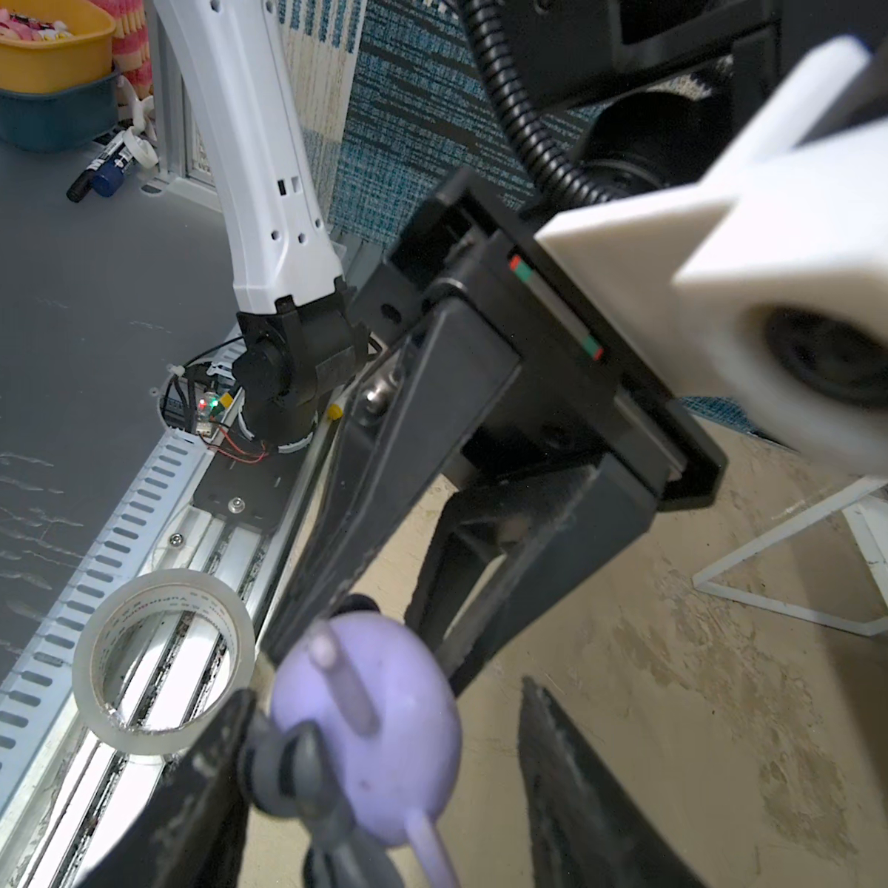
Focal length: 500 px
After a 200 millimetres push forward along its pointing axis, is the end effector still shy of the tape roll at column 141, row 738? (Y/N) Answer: N
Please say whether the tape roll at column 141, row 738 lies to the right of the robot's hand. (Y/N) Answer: N
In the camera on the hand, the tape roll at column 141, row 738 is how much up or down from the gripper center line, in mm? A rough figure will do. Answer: Down 171 millimetres
